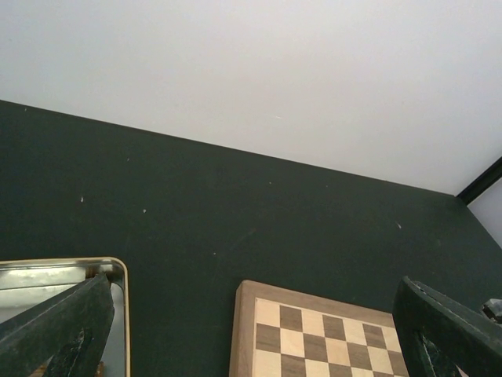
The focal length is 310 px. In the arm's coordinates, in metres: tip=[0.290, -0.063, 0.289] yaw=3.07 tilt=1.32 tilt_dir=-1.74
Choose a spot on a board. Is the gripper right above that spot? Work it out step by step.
Board: at (290, 334)
Spot straight below the gripper: below the image
Error right in the image: about 0.139 m
Error up in the image: about 0.116 m
Image right, in the arm's axes = (cos(yaw), sin(yaw)) = (cos(3.07), sin(3.07)) = (-0.997, 0.072)
Image up, in the arm's axes = (-sin(yaw), cos(yaw)) = (-0.072, -0.997)
Move = error right * image right + error up * image up = 0.139 * (-0.997, 0.072) + 0.116 * (-0.072, -0.997) = (-0.147, -0.106) m
Goal = tip + move = (0.290, -0.063) + (-0.147, -0.106) = (0.143, -0.169) m
Length of the move = sqrt((-0.147)^2 + (-0.106)^2) = 0.181 m
Lined up (within 0.02 m)? 0.181 >= 0.02, so no
